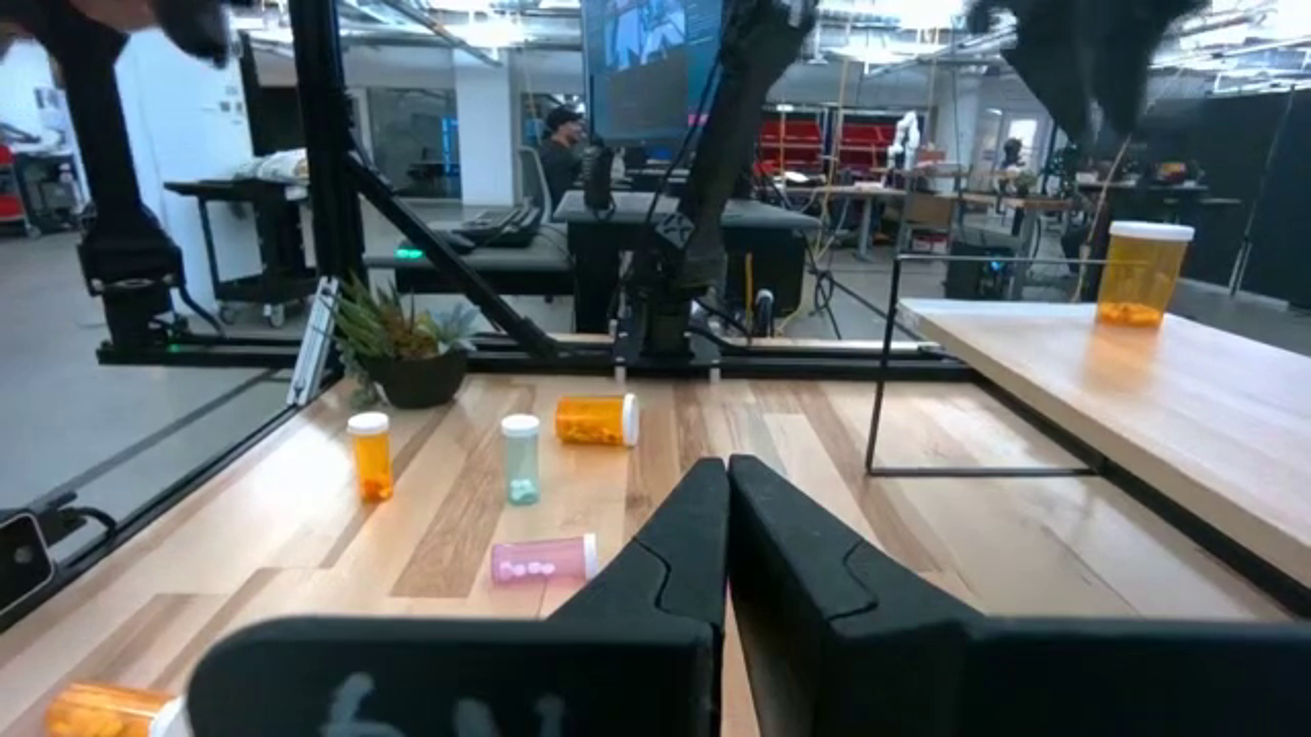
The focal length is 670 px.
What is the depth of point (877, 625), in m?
0.056
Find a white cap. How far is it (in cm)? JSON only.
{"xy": [1154, 232], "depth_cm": 42.8}
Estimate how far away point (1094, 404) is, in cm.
32.3
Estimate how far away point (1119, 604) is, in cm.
42.4
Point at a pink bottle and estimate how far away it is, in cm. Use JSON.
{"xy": [547, 559], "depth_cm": 42.8}
